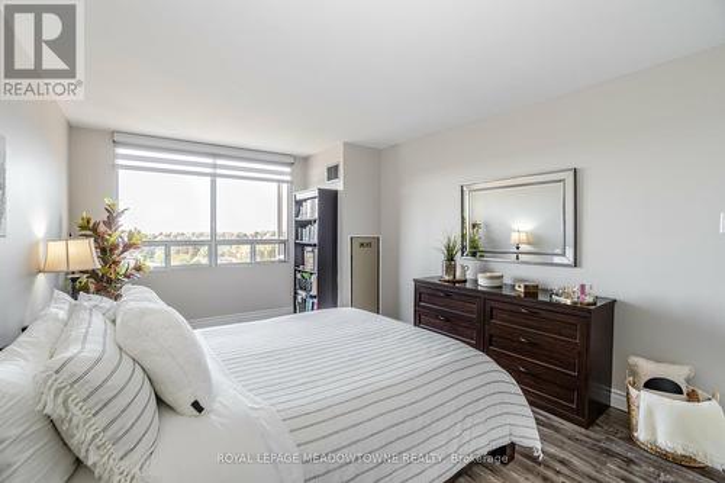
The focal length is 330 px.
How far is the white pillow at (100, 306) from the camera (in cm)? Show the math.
Edge pixels: (79, 293), (115, 315)
True size: about 21.5 cm
Size in pixels = sqrt((115 - 79)^2 + (315 - 293)^2) = 42 px
Depth = focal length * true size / size in pixels = 330 * 21.5 / 42 = 168.9 cm
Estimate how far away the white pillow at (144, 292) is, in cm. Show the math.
Edge pixels: (120, 298), (163, 301)
True size: about 24.6 cm
Size in pixels = sqrt((163 - 120)^2 + (301 - 298)^2) = 43 px
Depth = focal length * true size / size in pixels = 330 * 24.6 / 43 = 188.8 cm
